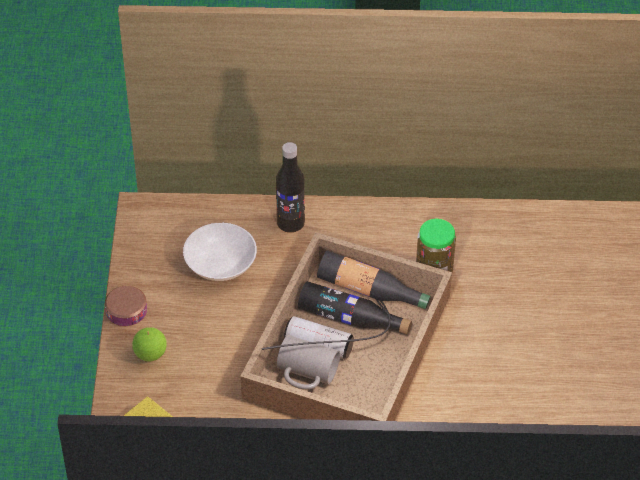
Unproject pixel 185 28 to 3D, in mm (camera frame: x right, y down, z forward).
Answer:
(-296, -465, 4056)

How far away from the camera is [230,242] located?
390.0 centimetres

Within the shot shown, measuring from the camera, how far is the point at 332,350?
143.46 inches

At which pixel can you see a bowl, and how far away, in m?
(219, 251), 3.896 m

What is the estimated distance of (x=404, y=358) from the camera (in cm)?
371.4

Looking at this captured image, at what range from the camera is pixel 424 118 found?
13.949 feet

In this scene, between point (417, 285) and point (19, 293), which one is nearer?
point (417, 285)

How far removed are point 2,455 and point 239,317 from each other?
3.661ft

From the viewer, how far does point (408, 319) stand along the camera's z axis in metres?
3.728

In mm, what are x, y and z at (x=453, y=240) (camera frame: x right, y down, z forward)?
(274, 1, 3779)

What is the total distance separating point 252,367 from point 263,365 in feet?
0.261

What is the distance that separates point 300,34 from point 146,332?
802 millimetres

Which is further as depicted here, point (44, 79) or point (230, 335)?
point (44, 79)

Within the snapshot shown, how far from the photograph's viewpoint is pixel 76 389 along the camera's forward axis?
4757mm

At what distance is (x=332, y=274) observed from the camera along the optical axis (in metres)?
3.739

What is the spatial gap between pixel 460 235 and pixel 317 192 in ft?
2.008

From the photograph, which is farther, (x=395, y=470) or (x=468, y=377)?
(x=468, y=377)

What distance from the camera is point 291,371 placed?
144.07 inches
